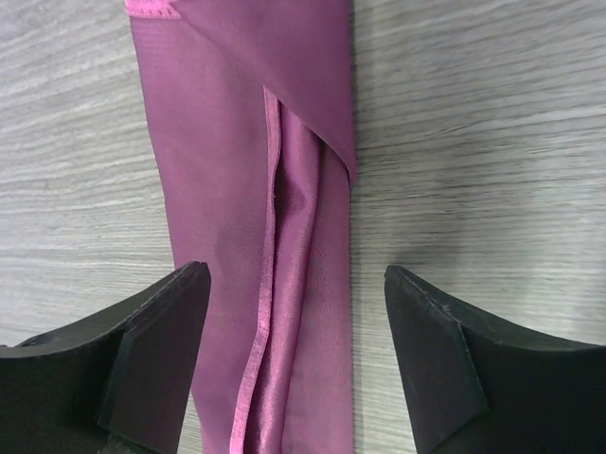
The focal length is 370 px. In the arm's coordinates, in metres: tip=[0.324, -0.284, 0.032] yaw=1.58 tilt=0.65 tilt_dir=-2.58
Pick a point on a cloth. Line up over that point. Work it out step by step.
Cloth: pixel (253, 153)
Where the gripper would land: (295, 274)
Gap right in the picture ≈ -0.021 m
Gap up in the picture ≈ 0.046 m
Picture right, in the arm's axes = (cos(yaw), sin(yaw)) = (cos(1.58), sin(1.58)) = (-0.009, 1.000)
Picture up, in the arm's axes = (-sin(yaw), cos(yaw)) = (-1.000, -0.009)
Move = gap right × picture right + gap up × picture up = -0.021 × (-0.009, 1.000) + 0.046 × (-1.000, -0.009) = (-0.046, -0.021) m
Goal = tip + move = (0.324, -0.284) + (-0.046, -0.021) = (0.278, -0.305) m
Length of the move = √((-0.046)² + (-0.021)²) = 0.051 m
Lined up to begin with (within 0.02 m)? 0.051 ≥ 0.02, so no
